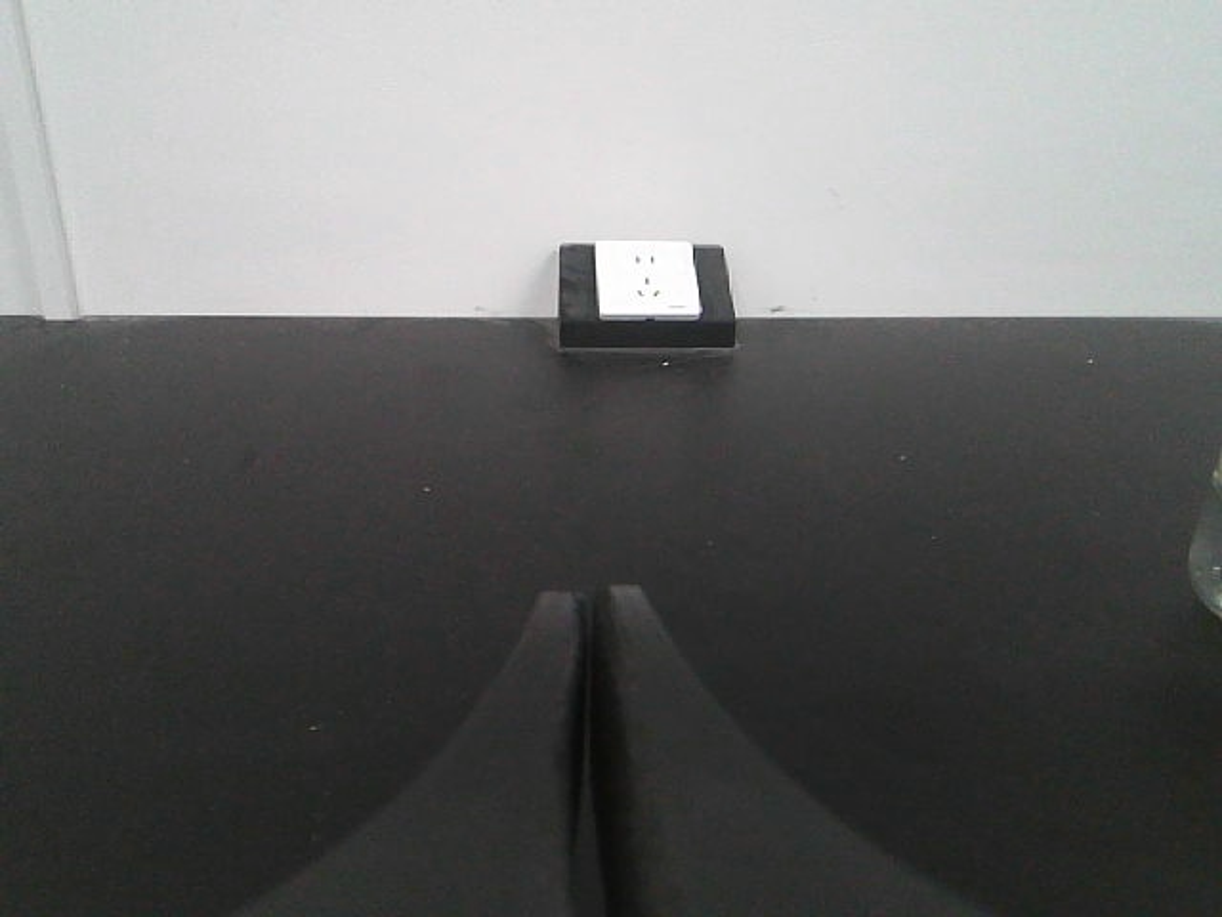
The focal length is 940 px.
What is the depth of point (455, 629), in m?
0.41
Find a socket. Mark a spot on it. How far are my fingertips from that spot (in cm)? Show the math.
Where the fingertips would meet: pixel (589, 651), depth ~ 12.0 cm
Socket: pixel (646, 277), depth ~ 78.3 cm
Ahead = object depth - fingertip depth = 78.3 - 12.0 = 66.3 cm
Right of the fingertips ~ 4.9 cm
Down from the fingertips ~ -14.5 cm
Total distance = sqrt(ahead**2 + right**2 + down**2) = sqrt(66.3**2 + 4.9**2 + (-14.5)**2) = 68.0 cm
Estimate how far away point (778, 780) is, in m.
0.07
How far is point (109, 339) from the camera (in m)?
0.76
